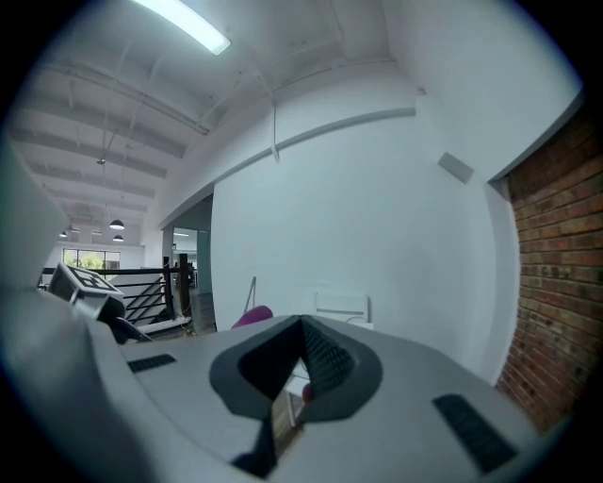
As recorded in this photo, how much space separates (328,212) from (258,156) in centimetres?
96.3

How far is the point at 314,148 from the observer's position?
1.036 metres

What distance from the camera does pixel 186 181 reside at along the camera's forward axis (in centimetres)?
204.6

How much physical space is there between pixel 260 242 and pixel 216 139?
77.15 inches

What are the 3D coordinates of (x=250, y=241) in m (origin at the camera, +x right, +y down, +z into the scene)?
(-0.487, -0.016, 1.253)

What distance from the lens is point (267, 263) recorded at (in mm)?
1152

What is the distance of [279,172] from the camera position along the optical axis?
1168mm

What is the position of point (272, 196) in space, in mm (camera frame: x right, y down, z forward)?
(-263, -405, 1174)

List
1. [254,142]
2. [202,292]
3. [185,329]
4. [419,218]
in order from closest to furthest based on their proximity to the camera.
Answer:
[419,218]
[254,142]
[185,329]
[202,292]

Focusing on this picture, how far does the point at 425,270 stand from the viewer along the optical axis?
2.199 feet

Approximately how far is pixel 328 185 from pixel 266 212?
22.43 inches

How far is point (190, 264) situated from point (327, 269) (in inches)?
214.34

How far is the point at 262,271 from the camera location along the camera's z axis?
1.168 m

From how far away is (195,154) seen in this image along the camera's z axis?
2.025 meters

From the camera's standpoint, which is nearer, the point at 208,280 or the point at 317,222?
the point at 317,222

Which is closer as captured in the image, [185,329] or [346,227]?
[346,227]

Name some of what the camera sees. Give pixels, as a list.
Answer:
- eggplant (252, 317)

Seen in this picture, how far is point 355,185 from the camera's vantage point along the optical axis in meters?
0.884
